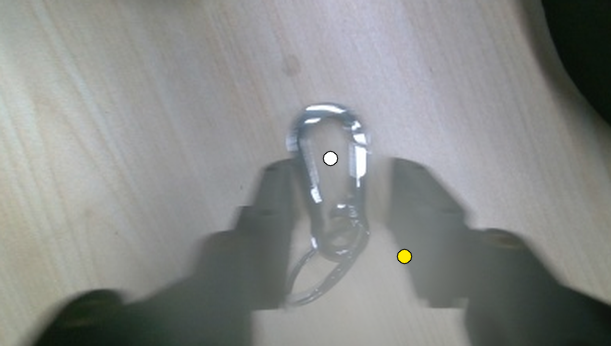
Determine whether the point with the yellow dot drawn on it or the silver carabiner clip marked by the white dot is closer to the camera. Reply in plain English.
The point with the yellow dot drawn on it is nearer the lens.
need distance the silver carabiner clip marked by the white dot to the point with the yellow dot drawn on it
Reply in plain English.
Looks like 0.040 meters.
